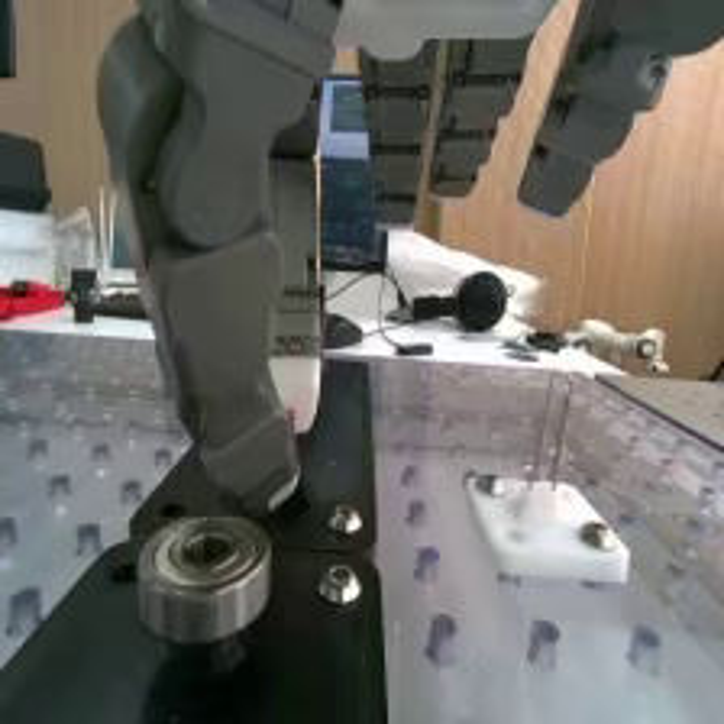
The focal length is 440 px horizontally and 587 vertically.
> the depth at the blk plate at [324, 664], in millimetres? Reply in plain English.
The blk plate at [324, 664] has a depth from the camera of 84 mm.
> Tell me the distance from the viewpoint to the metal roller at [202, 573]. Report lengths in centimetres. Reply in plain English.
The camera sees the metal roller at [202, 573] at a depth of 7.8 cm.
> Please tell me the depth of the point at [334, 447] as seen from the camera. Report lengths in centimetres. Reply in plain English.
From the viewpoint of this photo, the point at [334, 447] is 17.5 cm away.
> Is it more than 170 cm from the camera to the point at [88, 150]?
yep
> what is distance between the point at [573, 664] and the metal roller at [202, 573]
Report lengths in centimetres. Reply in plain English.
The actual distance between the point at [573, 664] and the metal roller at [202, 573] is close to 8.2 cm.
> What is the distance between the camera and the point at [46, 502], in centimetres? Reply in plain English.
The range from the camera to the point at [46, 502] is 14.2 cm.
